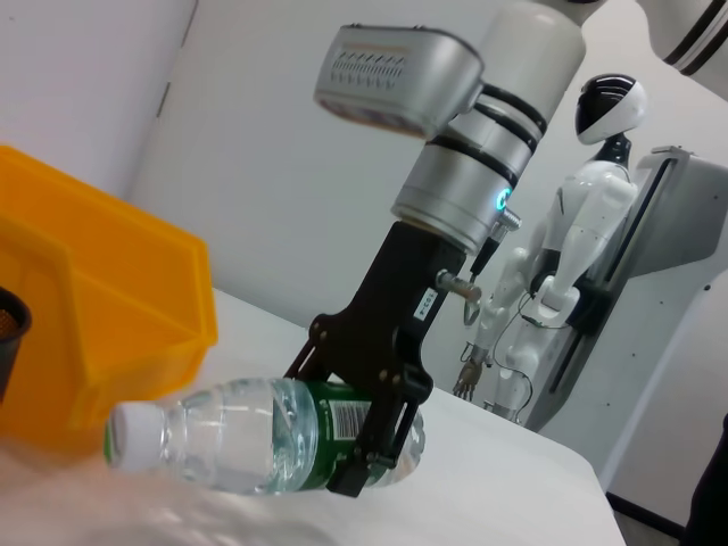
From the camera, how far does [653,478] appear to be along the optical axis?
2700mm

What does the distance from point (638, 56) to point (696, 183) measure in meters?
0.682

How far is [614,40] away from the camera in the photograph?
2.385 meters

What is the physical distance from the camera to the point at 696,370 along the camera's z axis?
2.610m

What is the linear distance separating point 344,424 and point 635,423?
6.245 feet

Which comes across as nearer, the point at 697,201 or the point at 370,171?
the point at 370,171

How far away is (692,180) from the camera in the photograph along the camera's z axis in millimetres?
1918

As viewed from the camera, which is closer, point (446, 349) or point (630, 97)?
point (630, 97)

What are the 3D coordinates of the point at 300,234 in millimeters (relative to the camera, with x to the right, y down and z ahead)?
(-67, -49, 835)

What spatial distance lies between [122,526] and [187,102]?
58.4 centimetres

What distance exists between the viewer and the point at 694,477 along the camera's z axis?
2.677 m

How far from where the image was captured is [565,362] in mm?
2072

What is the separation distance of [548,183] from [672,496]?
1.316 metres

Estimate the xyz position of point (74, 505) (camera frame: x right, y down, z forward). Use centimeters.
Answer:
(-14.5, 11.9, 36.0)

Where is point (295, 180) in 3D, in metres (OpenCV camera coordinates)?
(-0.073, -0.114, 0.826)

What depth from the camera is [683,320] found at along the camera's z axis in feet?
6.459

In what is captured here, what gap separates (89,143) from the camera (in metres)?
0.706

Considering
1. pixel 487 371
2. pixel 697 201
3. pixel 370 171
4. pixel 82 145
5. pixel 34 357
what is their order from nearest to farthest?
pixel 34 357 → pixel 82 145 → pixel 370 171 → pixel 697 201 → pixel 487 371

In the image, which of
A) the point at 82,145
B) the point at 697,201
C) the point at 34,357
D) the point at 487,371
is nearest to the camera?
the point at 34,357

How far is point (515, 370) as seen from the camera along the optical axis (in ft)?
6.504

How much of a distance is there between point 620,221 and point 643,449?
1.249 meters

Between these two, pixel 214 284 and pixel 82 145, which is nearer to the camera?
pixel 82 145

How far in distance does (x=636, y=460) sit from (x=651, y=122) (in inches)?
50.26
